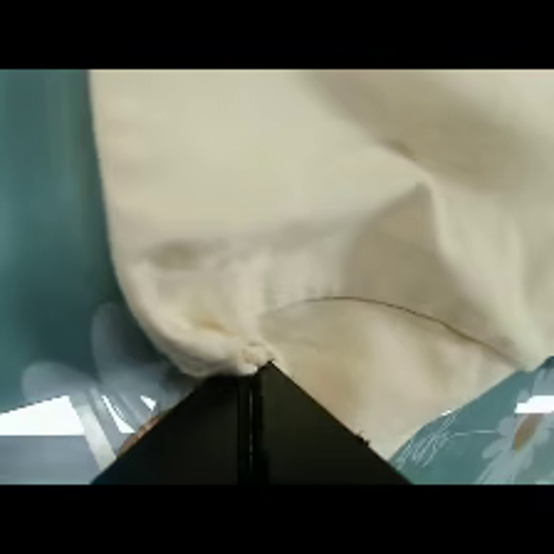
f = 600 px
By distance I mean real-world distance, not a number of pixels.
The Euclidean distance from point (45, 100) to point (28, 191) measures 2 cm.
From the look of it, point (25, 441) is 14 cm from the camera.
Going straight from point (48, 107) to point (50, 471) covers 9 cm.
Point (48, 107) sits 11 cm from the camera.
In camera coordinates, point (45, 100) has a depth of 11 cm.
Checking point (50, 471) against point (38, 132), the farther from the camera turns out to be point (50, 471).
